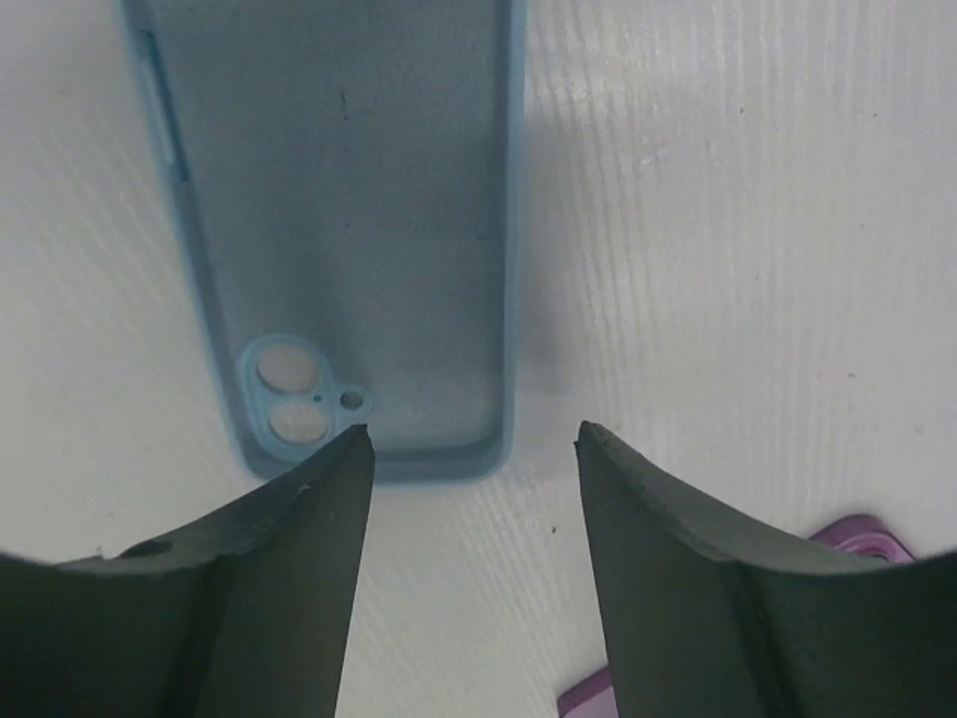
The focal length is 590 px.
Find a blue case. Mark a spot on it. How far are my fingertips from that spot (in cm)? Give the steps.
Where the fingertips would meet: pixel (474, 435), depth ~ 14.9 cm
Blue case: pixel (337, 138), depth ~ 12.6 cm
Ahead = object depth - fingertip depth = 12.6 - 14.9 = -2.3 cm
Right of the fingertips ~ -3.0 cm
Down from the fingertips ~ -6.7 cm
Straight-line distance = sqrt(ahead**2 + right**2 + down**2) = sqrt((-2.3)**2 + (-3.0)**2 + (-6.7)**2) = 7.7 cm
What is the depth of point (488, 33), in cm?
11.8
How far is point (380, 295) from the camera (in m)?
0.15
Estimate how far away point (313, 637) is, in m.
0.10
